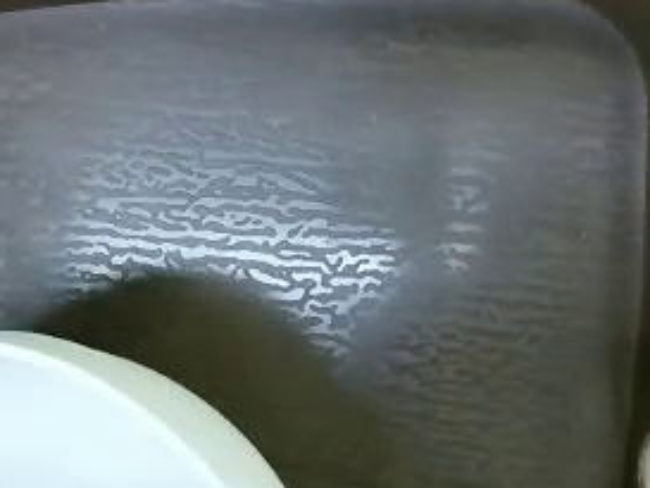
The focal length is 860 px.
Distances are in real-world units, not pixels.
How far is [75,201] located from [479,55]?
0.089 m

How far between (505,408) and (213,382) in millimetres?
62

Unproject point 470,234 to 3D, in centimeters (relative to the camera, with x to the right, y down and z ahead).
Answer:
(2.9, -0.2, 17.1)

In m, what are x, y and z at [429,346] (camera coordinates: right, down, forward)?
(0.021, 0.021, 0.174)

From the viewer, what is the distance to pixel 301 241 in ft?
0.573

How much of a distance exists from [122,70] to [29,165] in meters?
0.029

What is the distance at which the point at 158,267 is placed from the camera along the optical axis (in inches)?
7.04

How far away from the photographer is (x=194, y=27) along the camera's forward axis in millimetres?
173

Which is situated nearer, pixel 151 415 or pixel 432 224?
pixel 151 415

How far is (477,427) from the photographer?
0.175m

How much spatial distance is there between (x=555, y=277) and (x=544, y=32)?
0.161 feet

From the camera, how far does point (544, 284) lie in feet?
0.558

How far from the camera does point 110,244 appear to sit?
179 mm

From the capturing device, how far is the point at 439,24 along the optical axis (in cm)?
16.8

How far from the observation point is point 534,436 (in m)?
0.173

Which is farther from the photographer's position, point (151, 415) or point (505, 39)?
point (505, 39)

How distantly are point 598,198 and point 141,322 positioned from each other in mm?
98

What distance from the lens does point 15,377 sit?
0.157 metres

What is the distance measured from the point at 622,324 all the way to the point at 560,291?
15mm

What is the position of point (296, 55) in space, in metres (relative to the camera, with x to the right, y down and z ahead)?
(-0.006, -0.038, 0.171)

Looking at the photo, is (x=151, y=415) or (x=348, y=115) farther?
(x=348, y=115)
